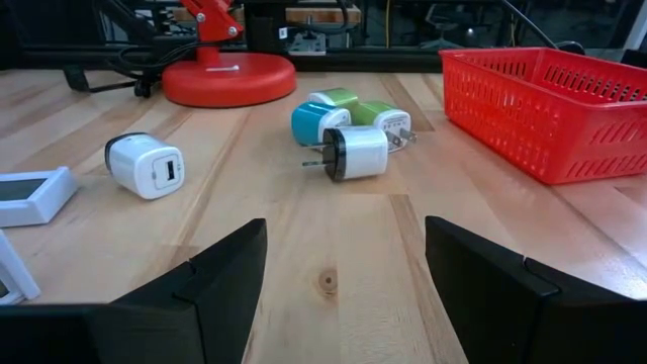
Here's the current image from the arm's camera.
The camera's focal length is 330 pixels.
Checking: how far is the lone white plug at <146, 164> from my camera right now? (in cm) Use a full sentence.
Relative to the camera, the lone white plug at <146, 164> sits at a depth of 17.7 cm.
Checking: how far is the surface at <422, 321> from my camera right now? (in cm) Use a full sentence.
In camera coordinates, the surface at <422, 321> has a depth of 12.4 cm.
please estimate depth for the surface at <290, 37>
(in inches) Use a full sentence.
The surface at <290, 37> has a depth from the camera of 18.0 in.
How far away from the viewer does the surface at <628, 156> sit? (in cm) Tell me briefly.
The surface at <628, 156> is at a depth of 19.8 cm.
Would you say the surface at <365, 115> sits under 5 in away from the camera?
no
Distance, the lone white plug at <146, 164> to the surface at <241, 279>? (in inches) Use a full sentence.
The 3D distance between the lone white plug at <146, 164> and the surface at <241, 279> comes to 5.0 in.
